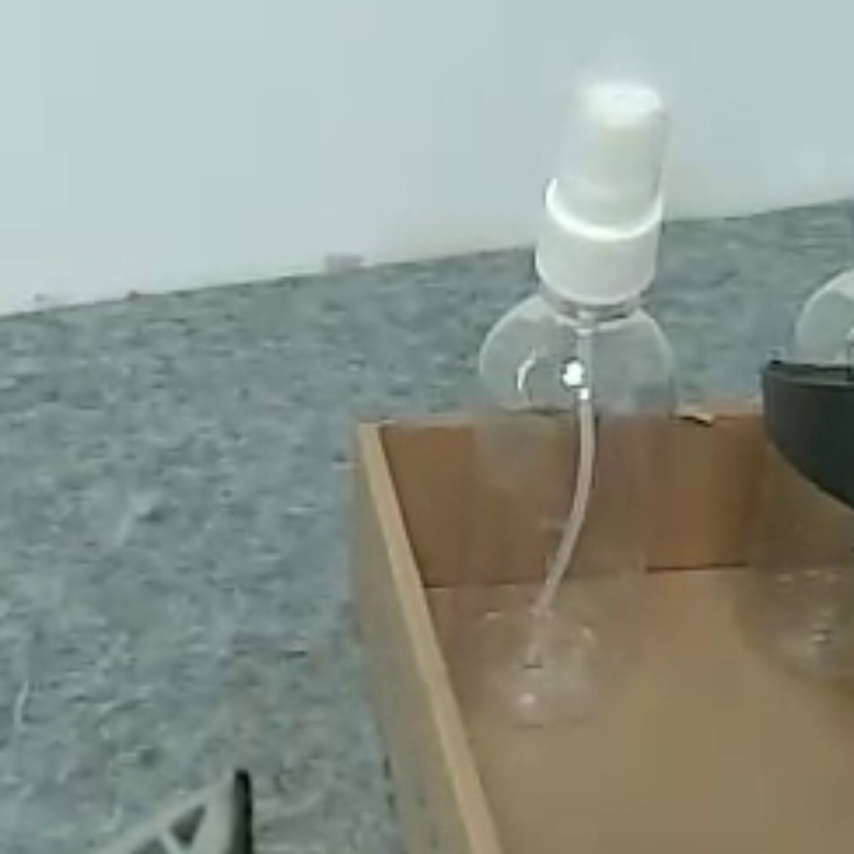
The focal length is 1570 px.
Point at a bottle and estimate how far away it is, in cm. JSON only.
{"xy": [575, 369], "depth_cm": 34.3}
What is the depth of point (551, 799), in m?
0.378
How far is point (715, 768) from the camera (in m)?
0.387
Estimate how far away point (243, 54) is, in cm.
53.0
